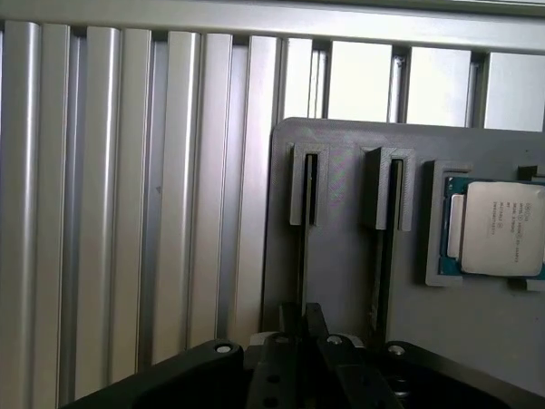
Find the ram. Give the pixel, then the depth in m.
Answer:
(304,245), 0.155 m

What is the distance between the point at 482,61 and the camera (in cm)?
18.2

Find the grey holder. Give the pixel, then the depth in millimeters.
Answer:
(345, 263), 173 millimeters

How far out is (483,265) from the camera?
0.524ft

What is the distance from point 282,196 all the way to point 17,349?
15.7 centimetres

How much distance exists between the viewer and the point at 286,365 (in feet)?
0.304

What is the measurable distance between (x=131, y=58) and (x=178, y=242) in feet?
0.310

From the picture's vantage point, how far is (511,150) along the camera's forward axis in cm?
17.3

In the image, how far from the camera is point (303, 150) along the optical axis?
150 mm

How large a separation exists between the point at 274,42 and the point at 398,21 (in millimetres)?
63

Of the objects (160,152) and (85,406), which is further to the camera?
(160,152)

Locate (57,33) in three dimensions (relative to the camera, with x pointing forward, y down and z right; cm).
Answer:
(17.6, -8.5, -10.6)

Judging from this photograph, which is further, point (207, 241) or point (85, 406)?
point (207, 241)

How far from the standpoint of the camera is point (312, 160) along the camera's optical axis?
5.97 inches

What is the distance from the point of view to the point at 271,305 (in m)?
0.177

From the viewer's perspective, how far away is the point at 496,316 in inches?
6.83

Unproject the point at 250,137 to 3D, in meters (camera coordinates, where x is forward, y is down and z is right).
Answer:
(0.178, -0.033, -0.011)

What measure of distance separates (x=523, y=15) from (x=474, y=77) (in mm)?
37

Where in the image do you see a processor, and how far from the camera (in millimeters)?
[503,228], 159 millimeters
